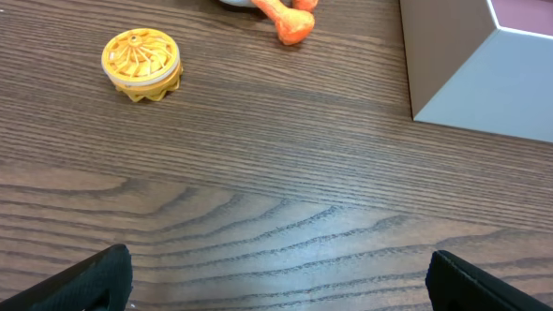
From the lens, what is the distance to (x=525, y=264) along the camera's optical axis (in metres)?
0.197

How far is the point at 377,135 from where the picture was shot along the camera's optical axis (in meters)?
0.229

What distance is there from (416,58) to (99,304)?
263 millimetres

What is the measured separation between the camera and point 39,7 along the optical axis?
25.1 cm

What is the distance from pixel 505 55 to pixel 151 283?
0.799 ft

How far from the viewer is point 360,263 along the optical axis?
186mm

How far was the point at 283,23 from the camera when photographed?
23.7 centimetres

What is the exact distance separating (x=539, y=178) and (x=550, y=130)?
0.131 feet

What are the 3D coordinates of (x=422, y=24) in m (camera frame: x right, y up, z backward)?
(0.119, 0.107, -0.245)

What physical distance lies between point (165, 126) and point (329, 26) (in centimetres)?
17.1

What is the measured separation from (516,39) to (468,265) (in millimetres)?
151

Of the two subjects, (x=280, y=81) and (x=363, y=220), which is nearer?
(x=363, y=220)

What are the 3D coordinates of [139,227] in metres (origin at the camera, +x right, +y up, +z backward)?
(-0.082, -0.043, -0.183)

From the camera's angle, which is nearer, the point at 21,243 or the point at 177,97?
the point at 21,243

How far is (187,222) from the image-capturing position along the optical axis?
187mm

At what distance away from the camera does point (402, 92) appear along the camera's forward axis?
0.250 m

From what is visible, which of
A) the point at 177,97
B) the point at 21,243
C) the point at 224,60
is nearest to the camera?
the point at 21,243

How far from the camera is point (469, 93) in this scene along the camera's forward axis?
8.15 inches

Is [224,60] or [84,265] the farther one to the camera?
[224,60]

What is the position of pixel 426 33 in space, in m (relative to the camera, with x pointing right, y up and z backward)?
(0.119, 0.097, -0.236)

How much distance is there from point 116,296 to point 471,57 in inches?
8.36

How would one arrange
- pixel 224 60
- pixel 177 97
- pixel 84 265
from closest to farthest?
pixel 84 265, pixel 177 97, pixel 224 60

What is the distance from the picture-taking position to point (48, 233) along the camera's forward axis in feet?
0.577
